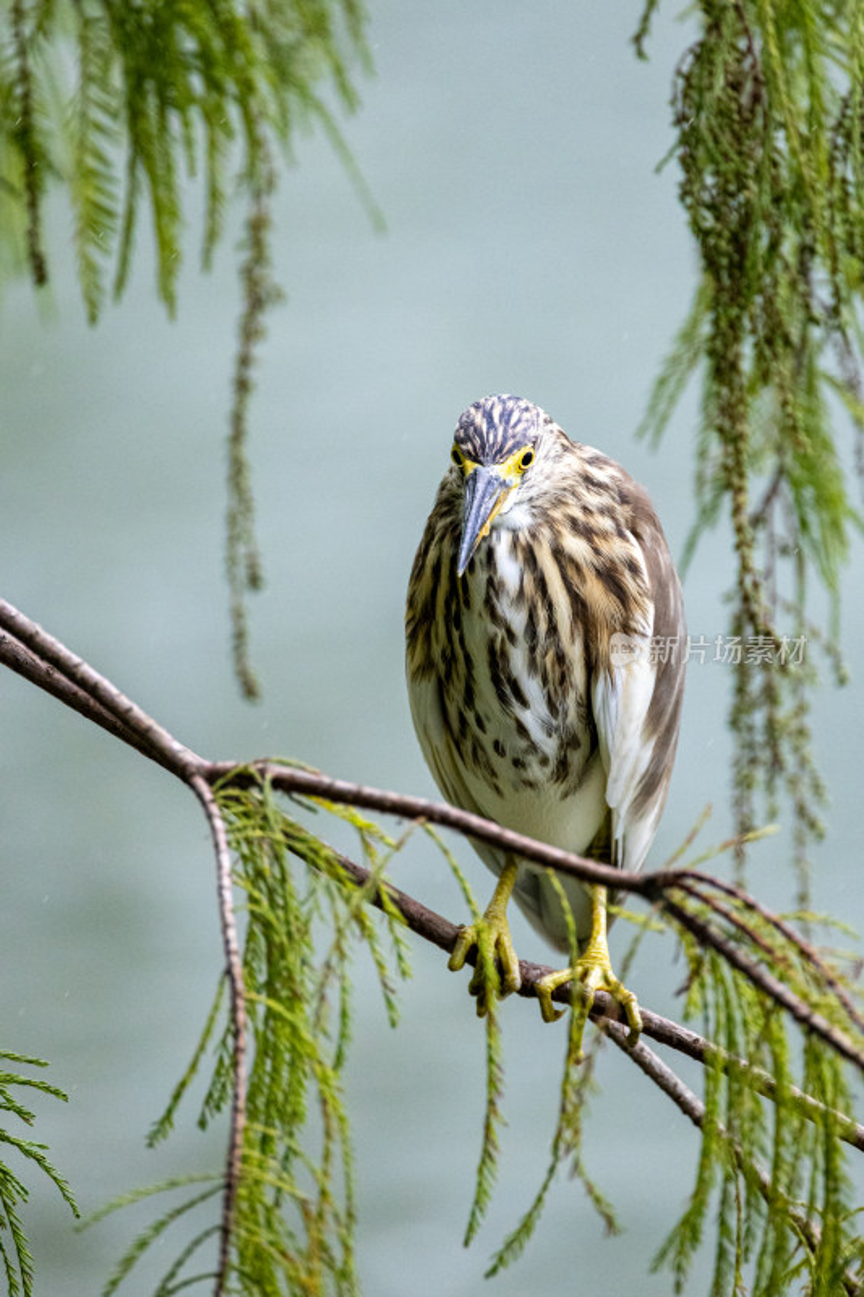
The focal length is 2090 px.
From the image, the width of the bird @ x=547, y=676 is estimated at 13 centimetres.
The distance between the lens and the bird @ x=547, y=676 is 97 centimetres.
